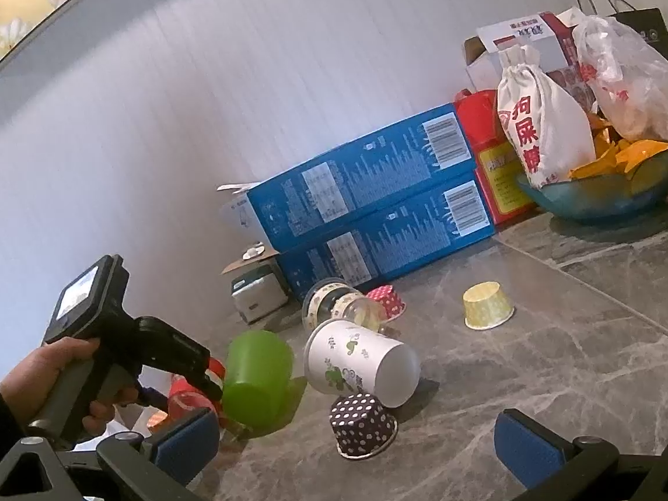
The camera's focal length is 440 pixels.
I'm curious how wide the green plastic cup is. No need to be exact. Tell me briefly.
Looks like 6 centimeters.

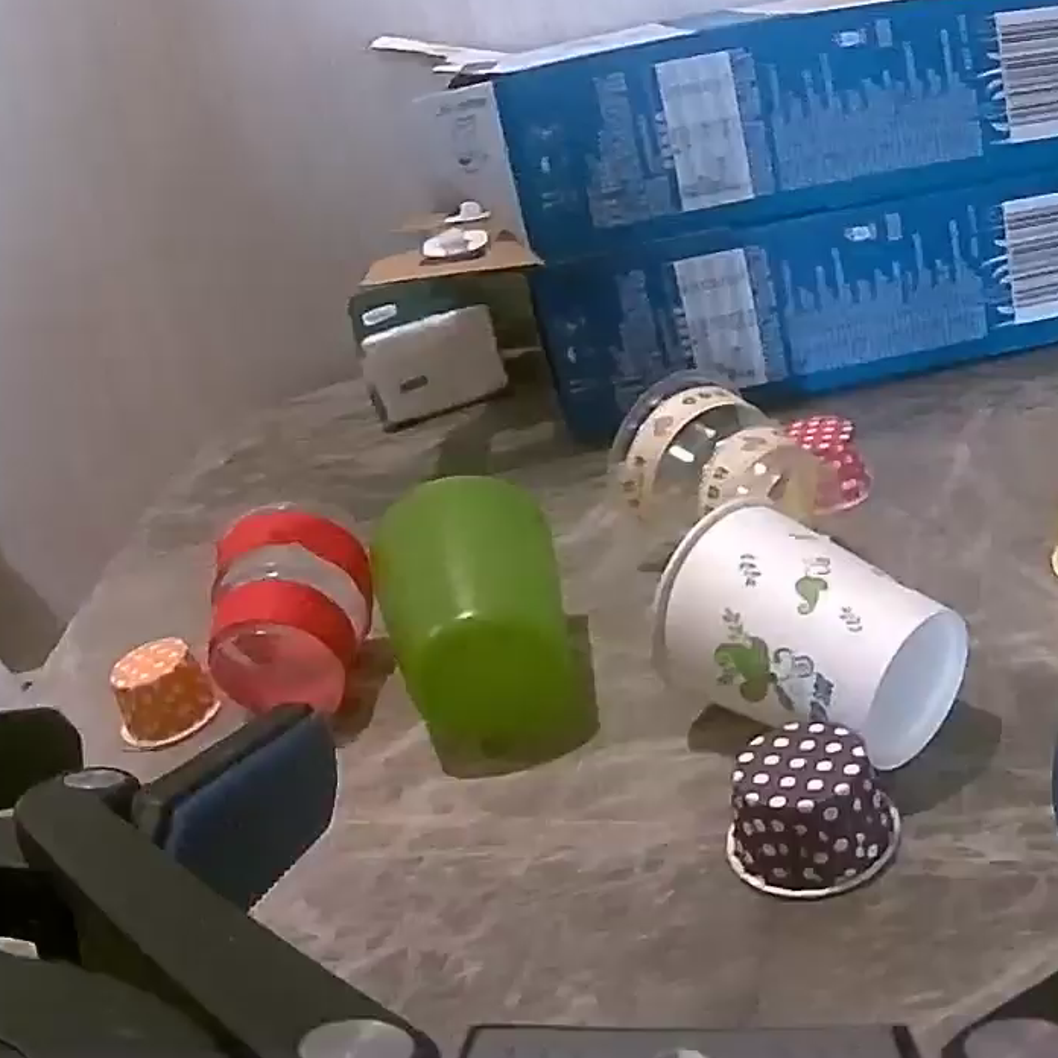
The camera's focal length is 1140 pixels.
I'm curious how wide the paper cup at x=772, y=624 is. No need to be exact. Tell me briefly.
Looks like 6 centimeters.

